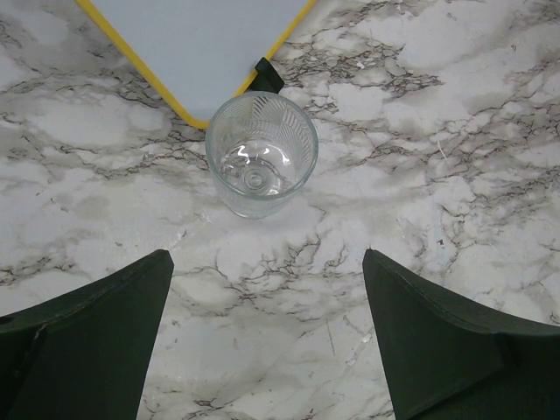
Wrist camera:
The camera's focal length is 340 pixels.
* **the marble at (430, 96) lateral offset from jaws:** 6 inches right.
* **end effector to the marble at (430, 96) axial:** 10 inches.
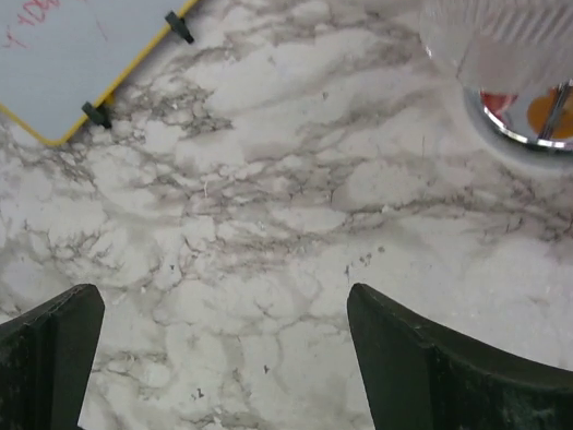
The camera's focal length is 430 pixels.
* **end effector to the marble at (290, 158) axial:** 10 inches.
